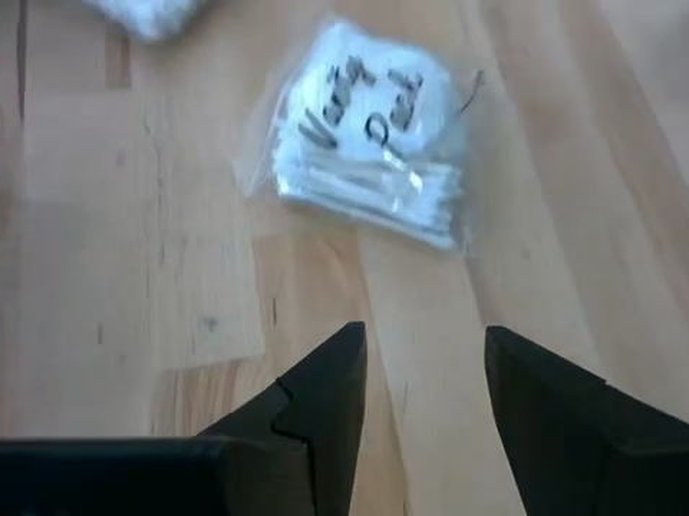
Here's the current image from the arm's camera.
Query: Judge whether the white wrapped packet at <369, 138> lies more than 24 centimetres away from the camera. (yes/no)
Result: No
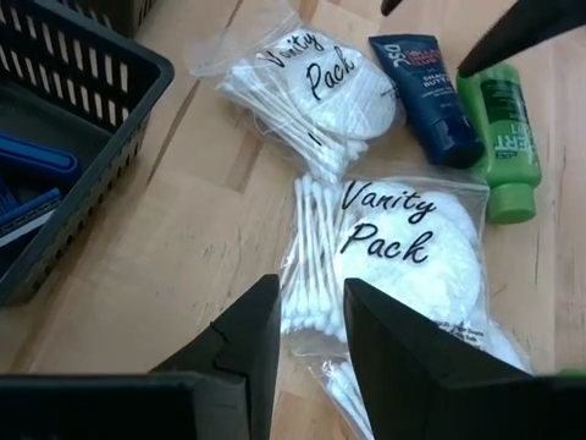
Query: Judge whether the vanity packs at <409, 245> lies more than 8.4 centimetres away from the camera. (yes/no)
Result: Yes
